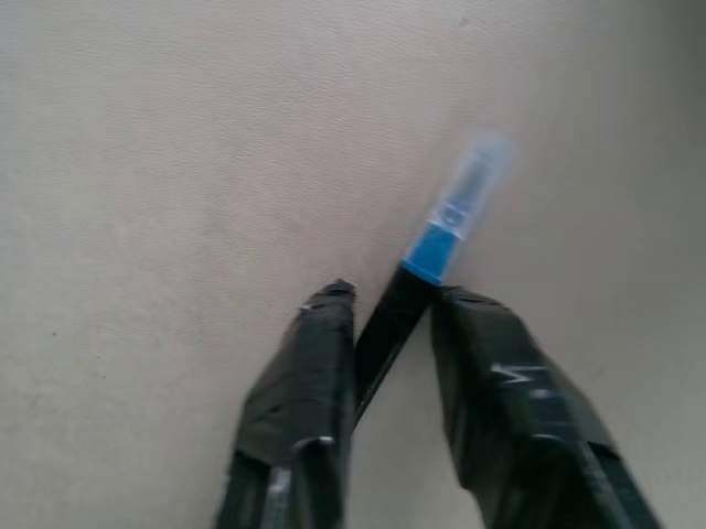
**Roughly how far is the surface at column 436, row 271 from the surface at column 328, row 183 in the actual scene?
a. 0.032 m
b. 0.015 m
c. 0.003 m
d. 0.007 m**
a

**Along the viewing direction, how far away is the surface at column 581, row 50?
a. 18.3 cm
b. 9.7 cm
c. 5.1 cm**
b

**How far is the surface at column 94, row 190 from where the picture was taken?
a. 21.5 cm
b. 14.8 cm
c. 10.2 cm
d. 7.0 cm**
c

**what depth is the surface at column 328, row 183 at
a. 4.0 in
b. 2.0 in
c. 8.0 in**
a

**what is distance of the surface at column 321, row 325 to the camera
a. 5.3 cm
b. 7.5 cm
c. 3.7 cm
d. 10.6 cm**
b

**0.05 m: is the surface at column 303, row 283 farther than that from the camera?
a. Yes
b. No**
a

